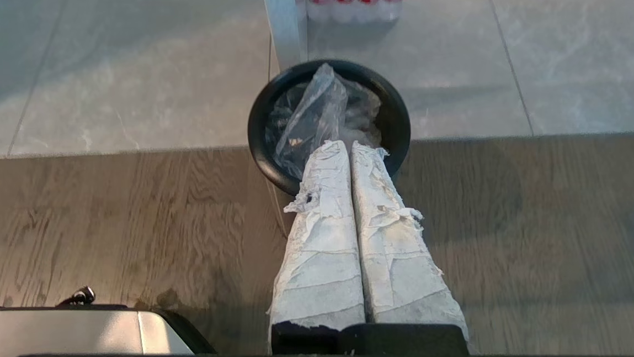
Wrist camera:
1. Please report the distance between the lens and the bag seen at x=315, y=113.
44.0 cm.
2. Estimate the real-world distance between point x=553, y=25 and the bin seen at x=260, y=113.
91.9 cm.
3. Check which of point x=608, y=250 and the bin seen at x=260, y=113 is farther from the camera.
Point x=608, y=250.
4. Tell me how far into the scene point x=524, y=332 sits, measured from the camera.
67.2 cm.
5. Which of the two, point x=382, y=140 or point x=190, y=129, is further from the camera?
Point x=190, y=129.
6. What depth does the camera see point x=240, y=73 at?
90.2 cm.
